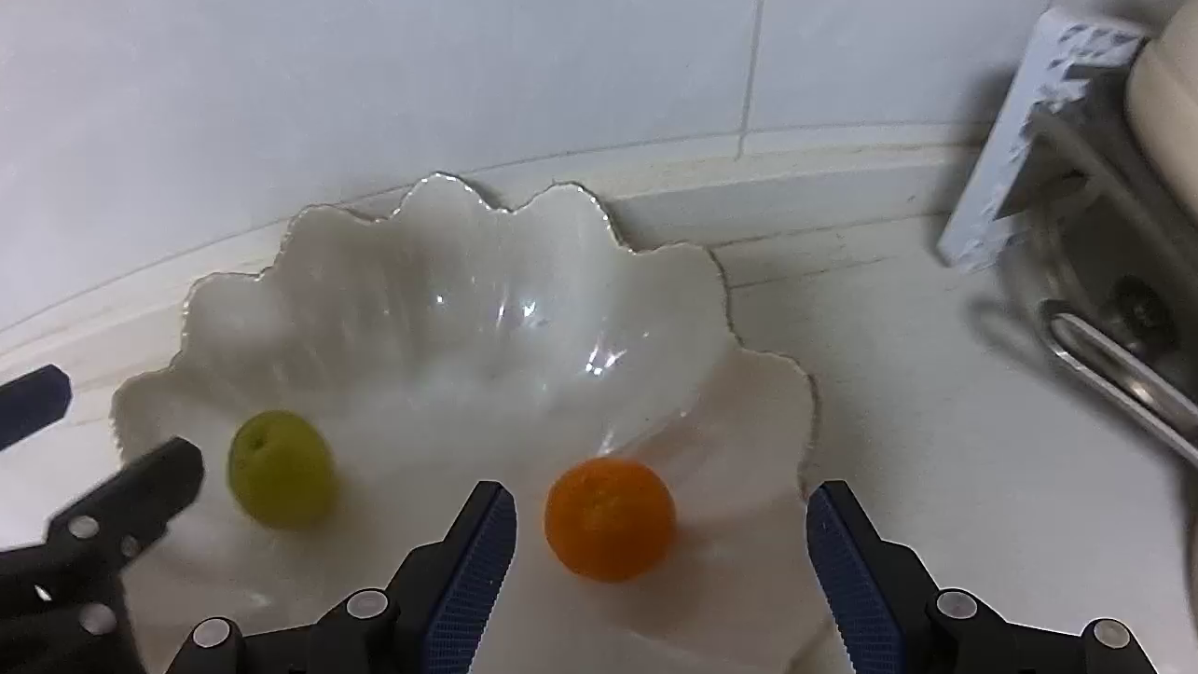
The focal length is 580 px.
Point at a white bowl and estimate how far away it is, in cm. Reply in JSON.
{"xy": [453, 339], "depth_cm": 24.8}
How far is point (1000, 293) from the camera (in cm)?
30.3
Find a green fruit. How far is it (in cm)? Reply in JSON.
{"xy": [282, 474], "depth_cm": 17.6}
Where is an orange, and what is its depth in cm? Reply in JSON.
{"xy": [608, 516], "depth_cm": 18.1}
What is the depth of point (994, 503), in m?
0.226
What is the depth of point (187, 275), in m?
0.229
